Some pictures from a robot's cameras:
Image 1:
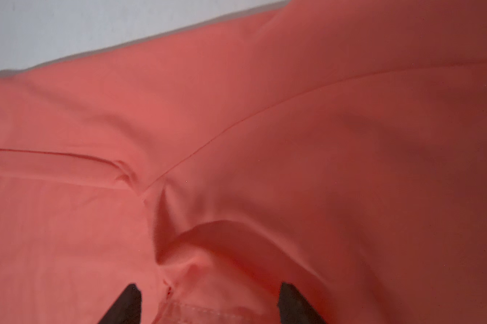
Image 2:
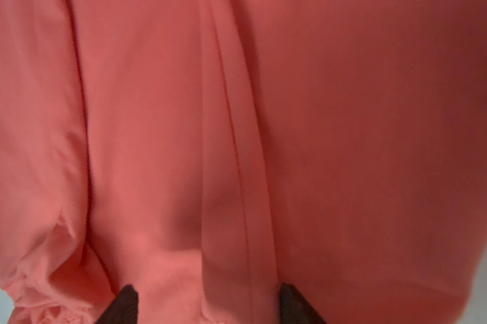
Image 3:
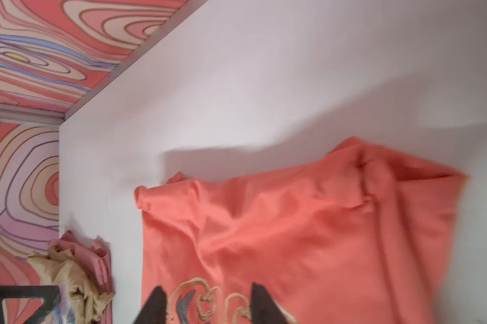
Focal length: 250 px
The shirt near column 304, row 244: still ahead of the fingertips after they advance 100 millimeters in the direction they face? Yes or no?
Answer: no
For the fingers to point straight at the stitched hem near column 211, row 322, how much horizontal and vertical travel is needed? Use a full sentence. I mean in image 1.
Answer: Before approaching the stitched hem near column 211, row 322, the arm must first move 3 millimeters to the right and 20 millimeters down.
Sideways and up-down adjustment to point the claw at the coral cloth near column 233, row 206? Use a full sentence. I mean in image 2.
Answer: In the wrist camera view, aligning the jaws with the coral cloth near column 233, row 206 takes a move of 11 millimeters to the right and 31 millimeters up.
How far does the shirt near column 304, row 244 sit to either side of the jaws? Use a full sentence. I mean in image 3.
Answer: To line the gripper up with the shirt near column 304, row 244, it needs to move 66 millimeters to the right.
